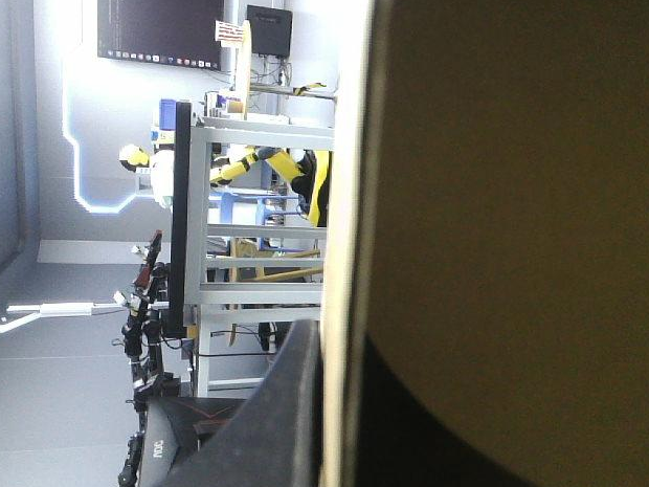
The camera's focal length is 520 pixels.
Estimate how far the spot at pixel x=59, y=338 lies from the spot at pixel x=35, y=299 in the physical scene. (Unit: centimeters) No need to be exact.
That's roughly 89 centimeters.
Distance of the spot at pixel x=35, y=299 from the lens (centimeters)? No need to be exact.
It's roughly 461 centimeters from the lens.
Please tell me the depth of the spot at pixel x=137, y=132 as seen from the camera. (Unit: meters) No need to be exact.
The spot at pixel x=137, y=132 sits about 5.15 meters away.
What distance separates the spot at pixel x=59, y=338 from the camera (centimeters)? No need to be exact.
The depth is 395 centimeters.
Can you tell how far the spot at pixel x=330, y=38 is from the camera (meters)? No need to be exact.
4.44 meters or so.
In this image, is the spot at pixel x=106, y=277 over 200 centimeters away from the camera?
Yes.
